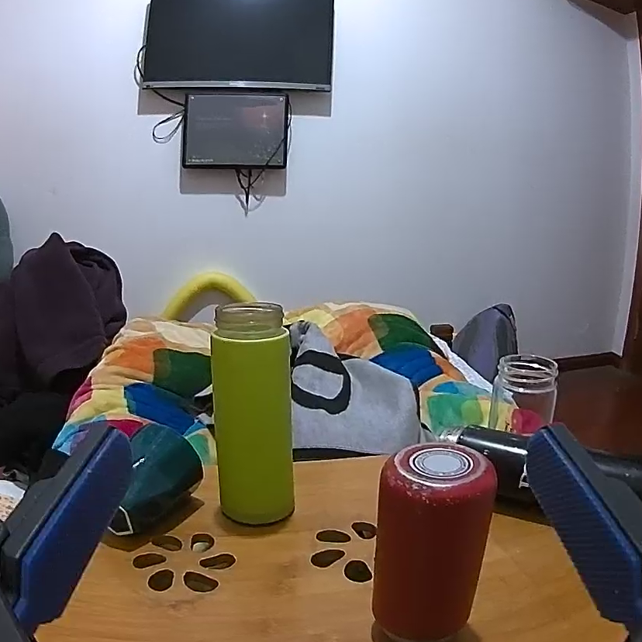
[request] Would you mind estimating how wide the green bottle is? Give it in centimeters.
[reply] Around 5.9cm, I'd say.
